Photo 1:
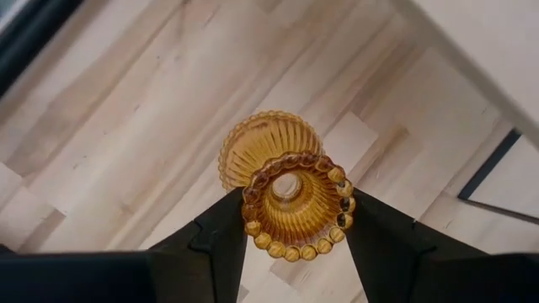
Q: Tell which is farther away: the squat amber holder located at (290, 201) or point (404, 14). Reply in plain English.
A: Of the squat amber holder located at (290, 201) and point (404, 14), the more remote from the camera is point (404, 14).
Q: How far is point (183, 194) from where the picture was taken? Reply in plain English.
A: From where the picture was taken, point (183, 194) is about 263 millimetres away.
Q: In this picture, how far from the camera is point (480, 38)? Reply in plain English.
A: Seen from the camera, point (480, 38) lies at a depth of 128 millimetres.
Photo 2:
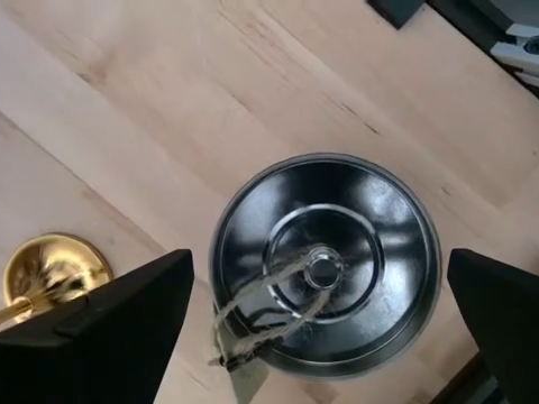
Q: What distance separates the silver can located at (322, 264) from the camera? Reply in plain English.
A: Seen from the camera, the silver can located at (322, 264) lies at a depth of 120 millimetres.
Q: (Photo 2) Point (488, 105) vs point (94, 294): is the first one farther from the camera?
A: Yes
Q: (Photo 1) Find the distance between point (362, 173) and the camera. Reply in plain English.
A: The image puts point (362, 173) at a depth of 280 millimetres.
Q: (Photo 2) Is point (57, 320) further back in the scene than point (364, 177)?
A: No
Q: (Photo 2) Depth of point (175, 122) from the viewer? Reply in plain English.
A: Point (175, 122) is at a depth of 213 millimetres.
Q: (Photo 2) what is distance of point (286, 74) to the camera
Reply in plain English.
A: The distance between the camera and point (286, 74) comes out to 205 millimetres.
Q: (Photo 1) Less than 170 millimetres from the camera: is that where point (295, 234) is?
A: Yes
